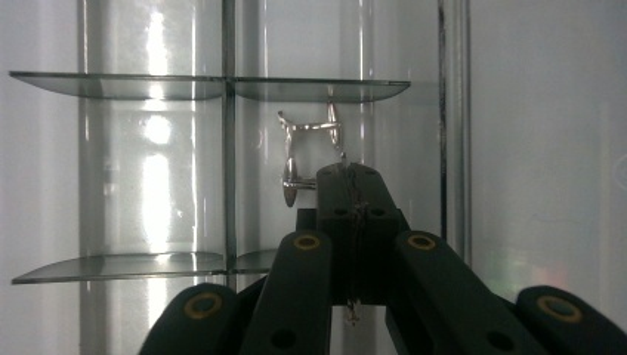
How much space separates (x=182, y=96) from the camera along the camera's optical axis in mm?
115

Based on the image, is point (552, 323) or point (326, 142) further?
point (326, 142)

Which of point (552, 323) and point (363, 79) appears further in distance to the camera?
point (363, 79)

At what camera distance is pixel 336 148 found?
124 mm

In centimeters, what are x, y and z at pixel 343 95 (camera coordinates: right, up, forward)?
(1.1, 3.0, 11.6)

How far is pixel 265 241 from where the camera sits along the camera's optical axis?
12.1 centimetres

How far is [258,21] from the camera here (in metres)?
0.120

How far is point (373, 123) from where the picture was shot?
0.126 m

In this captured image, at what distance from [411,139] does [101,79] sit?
0.108 metres

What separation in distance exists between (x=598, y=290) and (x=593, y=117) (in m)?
0.074

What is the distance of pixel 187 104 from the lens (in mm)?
118

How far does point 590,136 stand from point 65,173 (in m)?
0.207

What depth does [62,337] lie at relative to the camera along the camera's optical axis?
11.4 centimetres

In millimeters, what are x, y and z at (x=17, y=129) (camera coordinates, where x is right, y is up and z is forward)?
(-103, 17, 111)

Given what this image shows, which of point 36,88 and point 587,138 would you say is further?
point 587,138

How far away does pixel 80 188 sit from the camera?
0.114 m

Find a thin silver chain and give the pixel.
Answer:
(352, 315)

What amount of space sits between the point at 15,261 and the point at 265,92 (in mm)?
105
